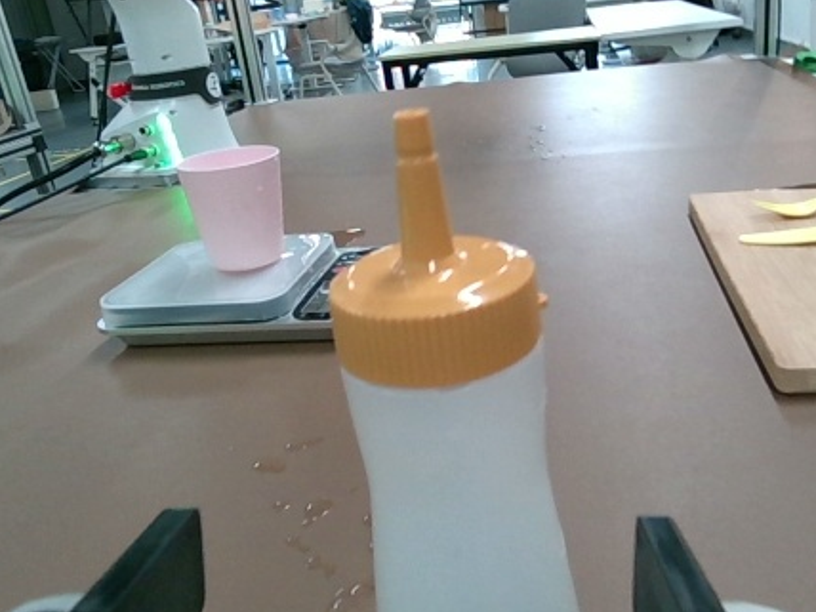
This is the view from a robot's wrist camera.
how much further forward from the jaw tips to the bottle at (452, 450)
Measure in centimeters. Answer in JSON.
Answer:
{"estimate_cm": 1.5}
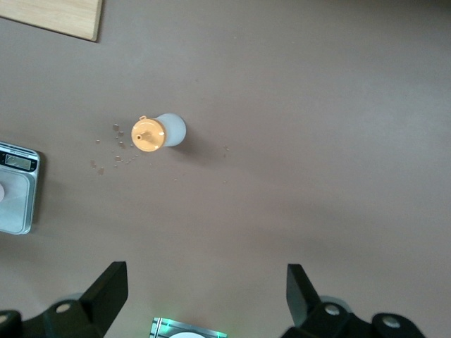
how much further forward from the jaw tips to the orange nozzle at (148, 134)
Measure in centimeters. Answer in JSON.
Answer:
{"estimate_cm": 28.1}
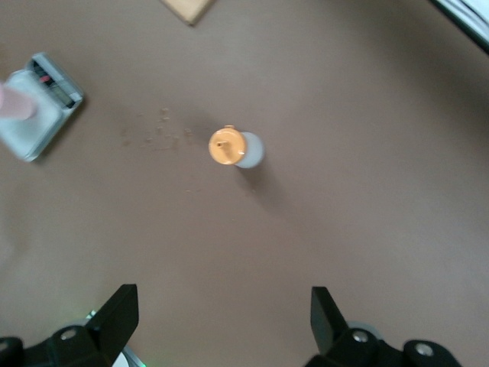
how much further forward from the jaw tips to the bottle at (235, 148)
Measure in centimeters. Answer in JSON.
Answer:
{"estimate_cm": 28.7}
